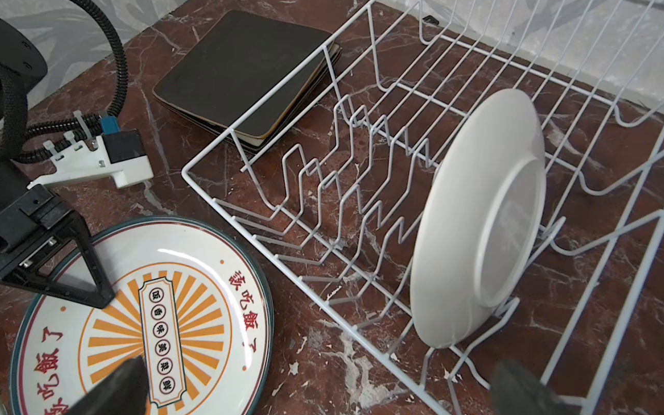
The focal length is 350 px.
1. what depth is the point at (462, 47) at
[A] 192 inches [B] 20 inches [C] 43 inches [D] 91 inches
[B]
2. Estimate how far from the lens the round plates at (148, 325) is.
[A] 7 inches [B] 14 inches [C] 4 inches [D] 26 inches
[B]
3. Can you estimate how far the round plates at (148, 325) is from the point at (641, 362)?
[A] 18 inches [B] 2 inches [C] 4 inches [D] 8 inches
[A]
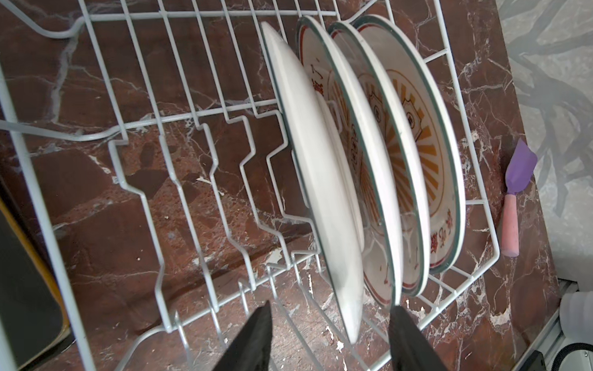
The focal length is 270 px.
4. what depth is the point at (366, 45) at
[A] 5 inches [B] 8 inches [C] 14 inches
[A]
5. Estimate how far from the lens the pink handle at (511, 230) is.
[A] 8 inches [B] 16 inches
[B]
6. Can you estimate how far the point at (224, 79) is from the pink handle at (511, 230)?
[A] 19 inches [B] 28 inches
[A]
